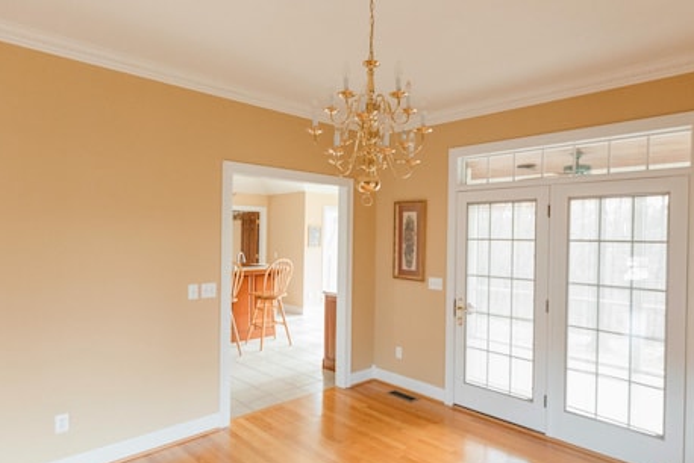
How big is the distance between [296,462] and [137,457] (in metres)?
1.15

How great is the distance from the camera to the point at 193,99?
3563 millimetres

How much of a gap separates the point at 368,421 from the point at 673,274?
8.63 feet

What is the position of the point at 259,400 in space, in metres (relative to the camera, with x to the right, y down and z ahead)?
(-0.84, 1.66, 4.34)

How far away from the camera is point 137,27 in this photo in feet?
9.02

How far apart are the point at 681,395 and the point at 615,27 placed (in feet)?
7.89

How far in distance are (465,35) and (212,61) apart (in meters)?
1.78

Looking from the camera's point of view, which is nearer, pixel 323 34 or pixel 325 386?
pixel 323 34

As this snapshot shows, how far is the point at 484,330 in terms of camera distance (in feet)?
12.8

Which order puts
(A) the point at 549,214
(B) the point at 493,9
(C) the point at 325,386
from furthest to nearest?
(C) the point at 325,386 → (A) the point at 549,214 → (B) the point at 493,9

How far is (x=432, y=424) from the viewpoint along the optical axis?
372 cm

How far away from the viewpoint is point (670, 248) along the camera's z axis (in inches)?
110

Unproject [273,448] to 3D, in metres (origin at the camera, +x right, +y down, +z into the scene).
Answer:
(-0.54, 1.65, 3.34)

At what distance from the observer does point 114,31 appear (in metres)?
2.80

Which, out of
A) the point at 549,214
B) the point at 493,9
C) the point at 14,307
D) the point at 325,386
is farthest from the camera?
the point at 325,386

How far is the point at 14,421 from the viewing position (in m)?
2.83

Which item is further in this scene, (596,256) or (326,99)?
(326,99)

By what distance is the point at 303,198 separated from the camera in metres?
9.15

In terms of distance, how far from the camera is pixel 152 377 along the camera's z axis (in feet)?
11.1

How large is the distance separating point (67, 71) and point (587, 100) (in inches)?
144

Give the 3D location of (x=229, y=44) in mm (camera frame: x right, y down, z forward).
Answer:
(-748, -1211, 2921)

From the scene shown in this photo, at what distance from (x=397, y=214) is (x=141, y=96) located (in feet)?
8.32
